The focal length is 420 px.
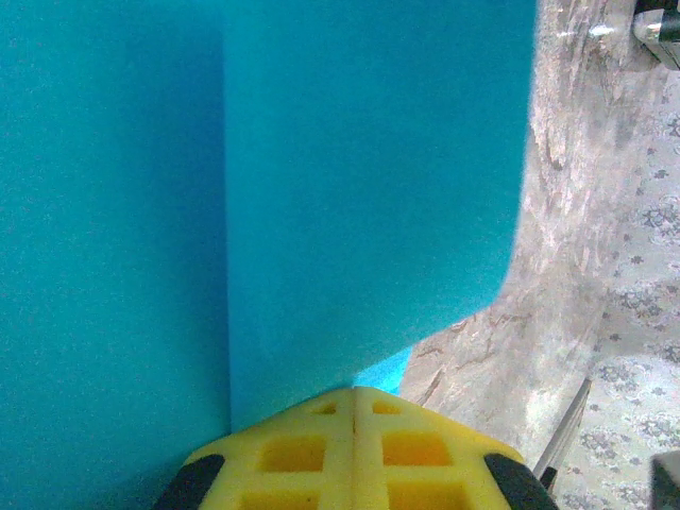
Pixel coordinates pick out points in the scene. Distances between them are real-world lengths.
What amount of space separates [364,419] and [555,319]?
24.3 cm

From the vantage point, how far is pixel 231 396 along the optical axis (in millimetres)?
70

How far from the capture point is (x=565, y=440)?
1.678 feet

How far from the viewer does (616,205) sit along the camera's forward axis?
0.375 meters

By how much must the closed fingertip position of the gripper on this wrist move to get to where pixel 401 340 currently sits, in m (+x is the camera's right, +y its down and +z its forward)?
(0.013, -0.014, 0.011)

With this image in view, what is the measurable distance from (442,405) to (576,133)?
0.483 feet

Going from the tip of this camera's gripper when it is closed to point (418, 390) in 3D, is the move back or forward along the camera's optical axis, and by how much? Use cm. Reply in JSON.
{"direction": "forward", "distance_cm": 3.5}

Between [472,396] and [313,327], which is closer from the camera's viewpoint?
[313,327]

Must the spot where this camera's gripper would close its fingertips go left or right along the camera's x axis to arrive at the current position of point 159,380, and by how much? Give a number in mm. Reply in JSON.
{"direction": "left", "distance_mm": 28}

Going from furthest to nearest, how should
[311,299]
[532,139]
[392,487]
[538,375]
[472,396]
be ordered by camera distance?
[538,375]
[472,396]
[532,139]
[311,299]
[392,487]

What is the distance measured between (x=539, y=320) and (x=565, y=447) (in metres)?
0.398

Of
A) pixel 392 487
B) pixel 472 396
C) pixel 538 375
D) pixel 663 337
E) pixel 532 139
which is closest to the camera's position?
pixel 392 487

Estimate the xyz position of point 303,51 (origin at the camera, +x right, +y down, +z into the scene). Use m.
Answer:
(-0.006, -0.031, 0.064)

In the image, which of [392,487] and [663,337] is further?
[663,337]

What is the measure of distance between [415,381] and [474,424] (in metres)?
0.082

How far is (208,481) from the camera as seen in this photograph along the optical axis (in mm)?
57

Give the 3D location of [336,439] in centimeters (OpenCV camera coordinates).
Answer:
(-0.1, 3.0, 6.8)

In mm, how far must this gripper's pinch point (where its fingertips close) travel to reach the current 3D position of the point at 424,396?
48

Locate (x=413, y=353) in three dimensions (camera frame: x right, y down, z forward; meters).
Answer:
(0.020, 0.028, 0.120)

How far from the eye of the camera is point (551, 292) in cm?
24.5

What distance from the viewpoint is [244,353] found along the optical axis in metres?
0.070

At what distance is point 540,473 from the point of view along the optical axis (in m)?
0.420

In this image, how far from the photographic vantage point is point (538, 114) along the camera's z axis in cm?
15.1

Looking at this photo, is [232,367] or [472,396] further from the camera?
[472,396]

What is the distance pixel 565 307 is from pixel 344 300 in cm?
26.7

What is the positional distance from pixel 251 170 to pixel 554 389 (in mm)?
364

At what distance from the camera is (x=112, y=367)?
5.5cm
